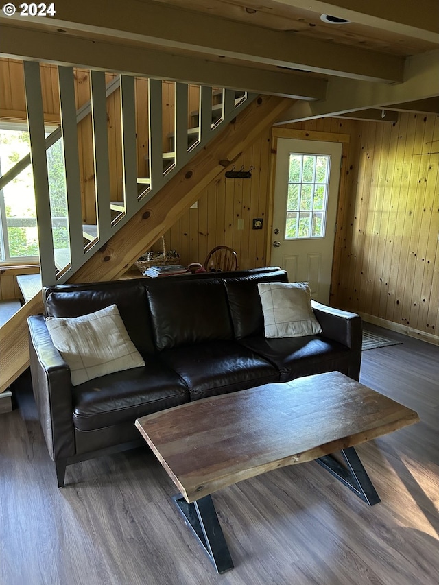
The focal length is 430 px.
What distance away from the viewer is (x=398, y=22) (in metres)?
1.86

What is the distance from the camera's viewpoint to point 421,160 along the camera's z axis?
4469 mm

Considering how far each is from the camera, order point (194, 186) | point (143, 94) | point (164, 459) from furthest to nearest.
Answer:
point (143, 94)
point (194, 186)
point (164, 459)

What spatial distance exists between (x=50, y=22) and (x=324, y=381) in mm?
2212

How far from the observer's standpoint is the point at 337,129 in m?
5.10

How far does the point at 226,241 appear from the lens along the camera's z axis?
4703mm

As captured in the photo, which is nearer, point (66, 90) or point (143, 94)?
point (66, 90)

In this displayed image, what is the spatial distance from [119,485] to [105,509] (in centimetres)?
18

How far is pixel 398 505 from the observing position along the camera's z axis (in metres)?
2.13

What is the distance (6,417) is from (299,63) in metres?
2.89

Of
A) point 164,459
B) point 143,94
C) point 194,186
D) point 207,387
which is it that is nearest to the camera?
point 164,459

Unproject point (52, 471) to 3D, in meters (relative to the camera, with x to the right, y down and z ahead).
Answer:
(-0.90, 0.97, 2.35)

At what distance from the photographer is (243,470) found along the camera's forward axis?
163cm

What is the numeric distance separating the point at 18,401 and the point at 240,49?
2.73 meters

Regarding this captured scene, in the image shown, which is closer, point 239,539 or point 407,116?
point 239,539

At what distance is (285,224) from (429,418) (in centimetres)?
271

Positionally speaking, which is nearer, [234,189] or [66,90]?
[66,90]

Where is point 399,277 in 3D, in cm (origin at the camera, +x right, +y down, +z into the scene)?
(200, -17, 482)

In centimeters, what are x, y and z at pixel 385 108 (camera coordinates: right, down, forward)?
(138, -152, 359)

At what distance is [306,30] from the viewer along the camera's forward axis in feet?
7.68

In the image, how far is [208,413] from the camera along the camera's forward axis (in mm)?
2020

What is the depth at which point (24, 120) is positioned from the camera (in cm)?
366

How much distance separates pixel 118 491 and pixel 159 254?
2438 millimetres
